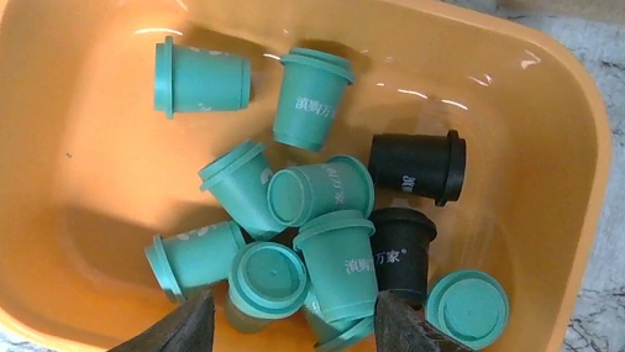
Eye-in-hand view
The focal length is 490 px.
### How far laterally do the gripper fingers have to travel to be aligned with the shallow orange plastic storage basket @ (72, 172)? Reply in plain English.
Looks like 4.3 inches left.

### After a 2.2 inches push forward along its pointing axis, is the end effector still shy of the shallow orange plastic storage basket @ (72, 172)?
Yep

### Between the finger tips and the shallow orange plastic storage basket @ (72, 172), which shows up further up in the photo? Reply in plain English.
In the photo, the shallow orange plastic storage basket @ (72, 172) appears further up.

